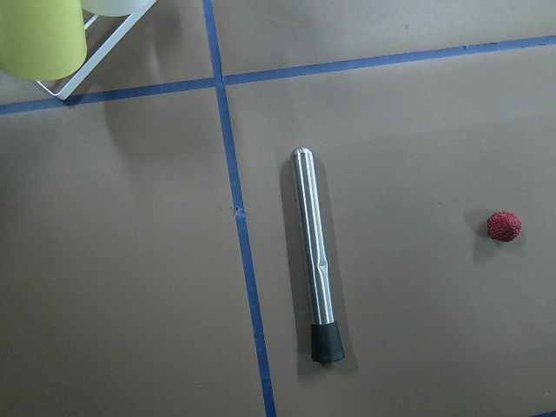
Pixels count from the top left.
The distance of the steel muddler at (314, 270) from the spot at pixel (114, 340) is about 20.4 cm.
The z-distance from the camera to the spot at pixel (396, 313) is 41.1 cm.
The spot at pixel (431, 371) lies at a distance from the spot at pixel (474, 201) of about 18.1 cm.
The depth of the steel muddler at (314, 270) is 39.1 cm.
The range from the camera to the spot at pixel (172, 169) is 40.1 cm.
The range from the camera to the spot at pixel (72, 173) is 39.3 cm.
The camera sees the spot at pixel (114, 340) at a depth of 38.7 cm.
